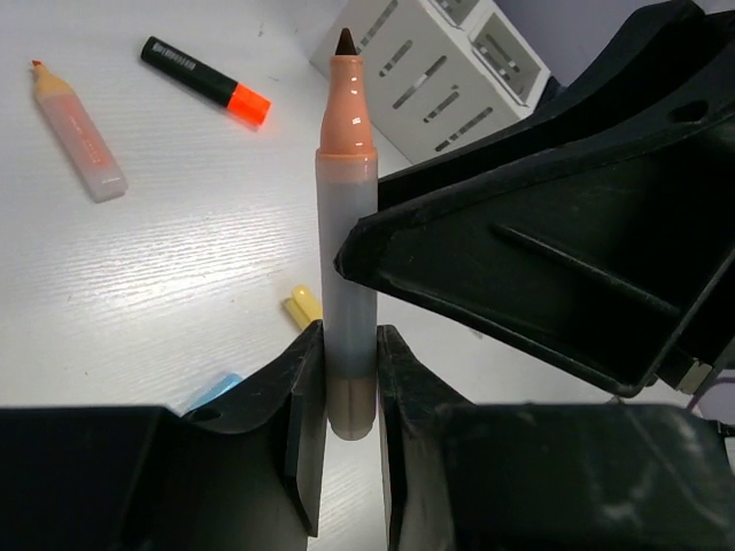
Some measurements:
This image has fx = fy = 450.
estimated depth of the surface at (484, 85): 0.394 m
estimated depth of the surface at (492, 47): 0.453 m
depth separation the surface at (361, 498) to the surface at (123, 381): 0.221 m
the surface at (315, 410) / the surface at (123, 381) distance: 0.255 m
